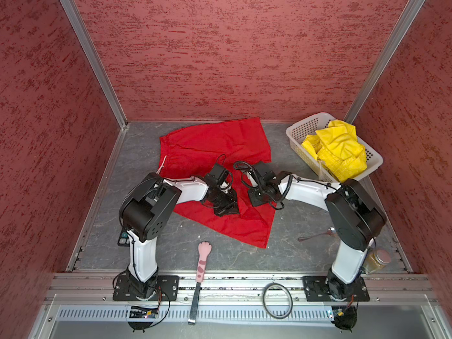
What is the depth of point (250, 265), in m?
0.802
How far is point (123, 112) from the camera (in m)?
1.227
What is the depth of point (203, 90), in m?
1.120
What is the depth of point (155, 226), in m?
0.504
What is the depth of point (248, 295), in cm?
74.3
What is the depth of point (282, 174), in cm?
71.0
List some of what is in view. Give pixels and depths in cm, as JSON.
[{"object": "black rubber ring", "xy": [290, 297], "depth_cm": 72.8}, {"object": "pink cat-paw handled knife", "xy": [204, 248], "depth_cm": 81.3}]
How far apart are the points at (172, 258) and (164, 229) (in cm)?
10.6
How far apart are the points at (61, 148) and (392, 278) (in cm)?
120.8
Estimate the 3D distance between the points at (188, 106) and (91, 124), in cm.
44.0
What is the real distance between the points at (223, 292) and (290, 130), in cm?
70.6
